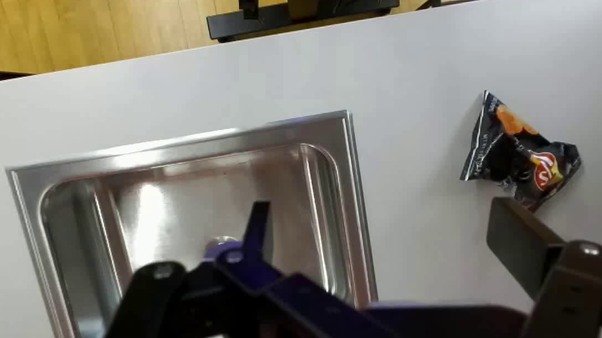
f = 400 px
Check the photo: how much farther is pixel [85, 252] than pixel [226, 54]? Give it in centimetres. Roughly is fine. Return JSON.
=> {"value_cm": 10}
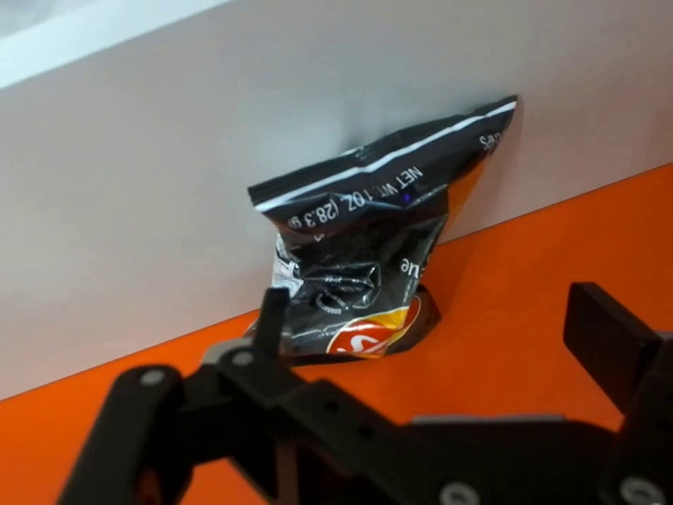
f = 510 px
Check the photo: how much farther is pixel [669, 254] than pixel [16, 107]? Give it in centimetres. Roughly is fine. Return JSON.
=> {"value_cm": 13}
